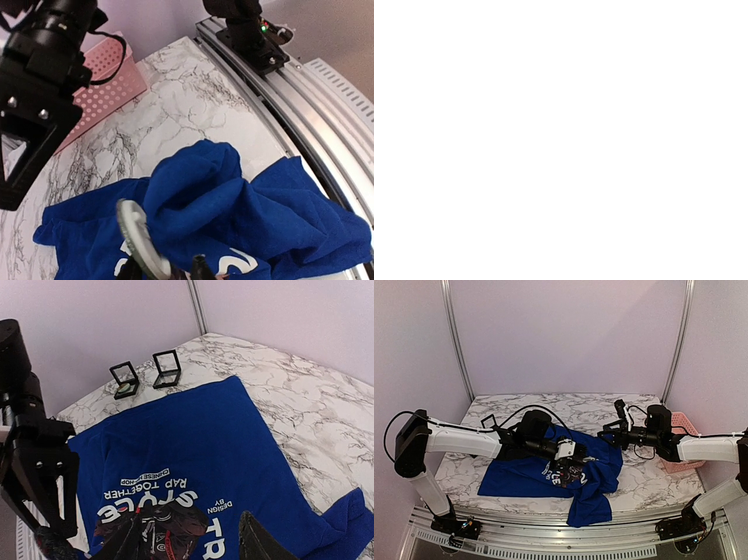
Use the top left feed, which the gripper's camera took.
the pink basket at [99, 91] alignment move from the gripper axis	12.5cm to the left, then 2.6cm up
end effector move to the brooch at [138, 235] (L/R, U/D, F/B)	1.1cm to the left, then 2.0cm up, then 0.1cm forward
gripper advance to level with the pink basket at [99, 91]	33.6cm
